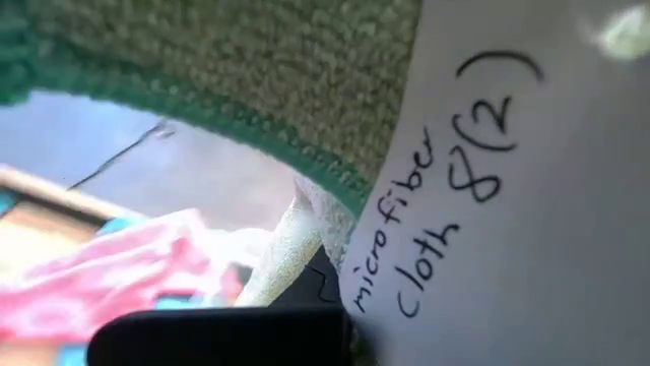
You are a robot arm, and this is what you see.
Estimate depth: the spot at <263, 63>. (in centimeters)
roughly 6.3 centimeters
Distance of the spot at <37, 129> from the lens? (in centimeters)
roughly 164.2 centimeters
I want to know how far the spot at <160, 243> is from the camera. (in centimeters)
roughly 45.7 centimeters
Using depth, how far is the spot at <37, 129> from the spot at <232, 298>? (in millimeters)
roughly 1850 millimeters
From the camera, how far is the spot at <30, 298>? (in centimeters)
roughly 39.2 centimeters
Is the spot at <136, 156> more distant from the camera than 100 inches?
no
